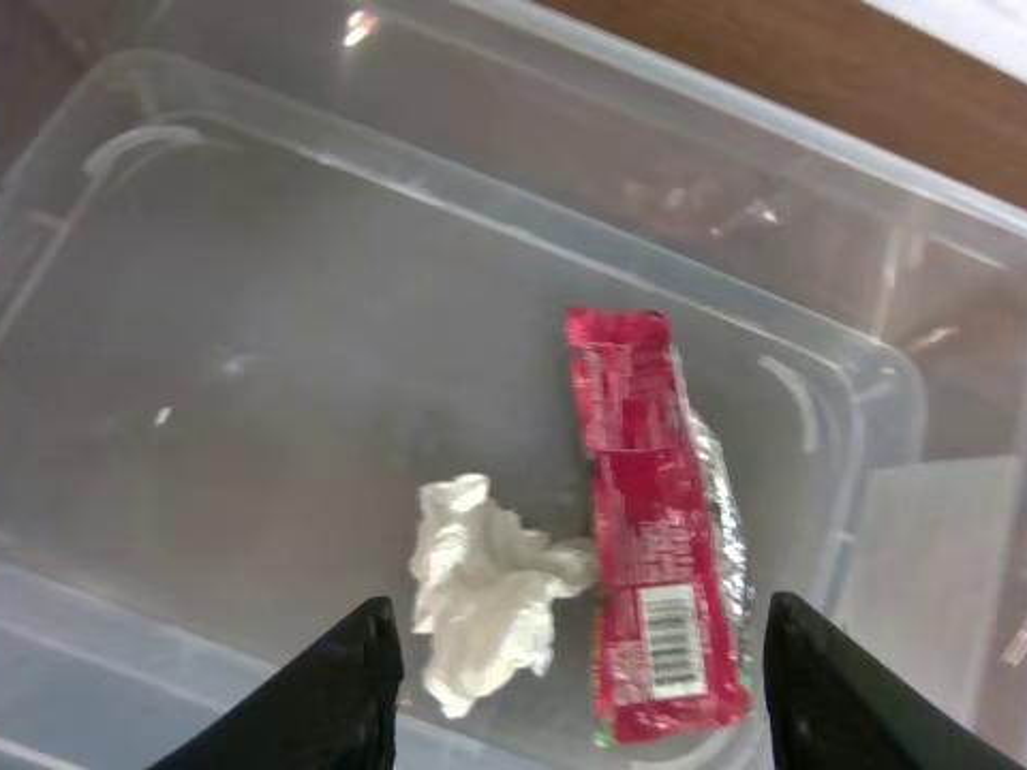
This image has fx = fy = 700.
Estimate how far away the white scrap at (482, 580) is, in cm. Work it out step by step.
Real span ≈ 5.4 cm
Endpoints: (425, 689), (517, 514)
Span in the image = √((517 − 425)² + (689 − 514)²) = 198 px
Depth = focal length × real span / span in the image = 700 × 5.4 / 198 = 19.1 cm
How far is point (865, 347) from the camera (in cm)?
26.5
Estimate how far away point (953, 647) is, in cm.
24.7
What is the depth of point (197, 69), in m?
0.25
